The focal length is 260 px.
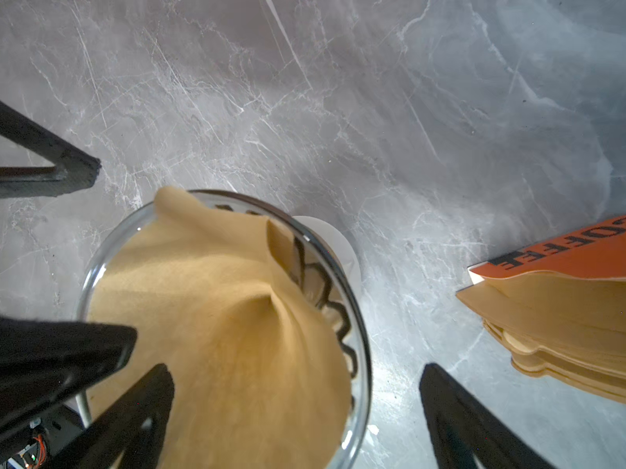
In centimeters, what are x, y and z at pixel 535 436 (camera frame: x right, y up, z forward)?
(17.1, -14.6, 21.8)

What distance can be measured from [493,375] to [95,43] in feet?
1.657

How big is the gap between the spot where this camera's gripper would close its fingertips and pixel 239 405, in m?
0.040

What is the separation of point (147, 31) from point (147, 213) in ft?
0.970

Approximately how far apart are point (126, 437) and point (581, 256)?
0.230 m

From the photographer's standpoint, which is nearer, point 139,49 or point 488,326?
point 488,326

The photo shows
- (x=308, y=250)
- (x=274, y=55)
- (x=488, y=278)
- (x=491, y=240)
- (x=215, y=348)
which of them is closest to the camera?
(x=308, y=250)

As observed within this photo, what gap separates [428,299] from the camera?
22.8cm

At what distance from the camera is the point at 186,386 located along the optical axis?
4.61 inches

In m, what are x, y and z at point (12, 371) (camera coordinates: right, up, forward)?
(-0.063, -0.027, 0.052)

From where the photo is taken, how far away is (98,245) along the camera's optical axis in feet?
0.965

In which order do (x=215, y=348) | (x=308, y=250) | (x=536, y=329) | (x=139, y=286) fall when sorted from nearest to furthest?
(x=308, y=250) < (x=139, y=286) < (x=215, y=348) < (x=536, y=329)

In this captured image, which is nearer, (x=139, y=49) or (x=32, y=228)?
(x=139, y=49)

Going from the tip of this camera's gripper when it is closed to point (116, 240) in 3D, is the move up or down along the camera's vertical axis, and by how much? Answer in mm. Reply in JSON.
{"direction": "up", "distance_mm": 46}

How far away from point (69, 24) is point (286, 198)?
332 mm

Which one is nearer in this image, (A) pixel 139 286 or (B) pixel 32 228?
(A) pixel 139 286

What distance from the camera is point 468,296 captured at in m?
0.214

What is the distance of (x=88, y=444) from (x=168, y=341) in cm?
6.0

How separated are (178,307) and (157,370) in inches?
1.49

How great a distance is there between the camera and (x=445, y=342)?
8.95 inches

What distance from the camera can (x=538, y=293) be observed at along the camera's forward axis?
0.174 m

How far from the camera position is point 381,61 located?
0.739 feet

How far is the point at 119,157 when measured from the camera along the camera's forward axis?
283mm

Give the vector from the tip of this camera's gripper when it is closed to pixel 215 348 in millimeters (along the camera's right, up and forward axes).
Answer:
(-43, -6, 36)

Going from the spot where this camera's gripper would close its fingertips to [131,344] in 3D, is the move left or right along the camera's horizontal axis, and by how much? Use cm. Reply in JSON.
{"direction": "left", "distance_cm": 4.6}

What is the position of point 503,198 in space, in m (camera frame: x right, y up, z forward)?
(0.148, 0.027, 0.214)

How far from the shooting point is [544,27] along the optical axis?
0.203m
